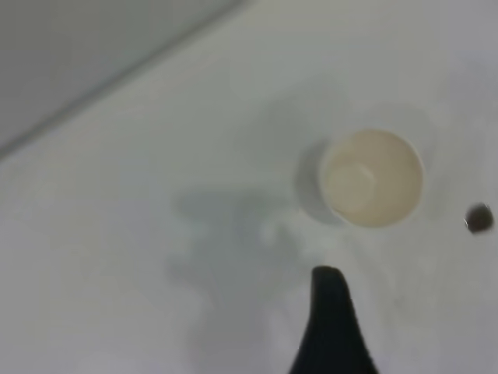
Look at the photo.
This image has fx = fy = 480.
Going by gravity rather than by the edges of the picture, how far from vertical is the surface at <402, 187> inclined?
20 deg
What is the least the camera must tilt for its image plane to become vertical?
86 deg
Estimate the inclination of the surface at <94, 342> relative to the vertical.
90 deg
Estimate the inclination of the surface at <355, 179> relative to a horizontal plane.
1 deg
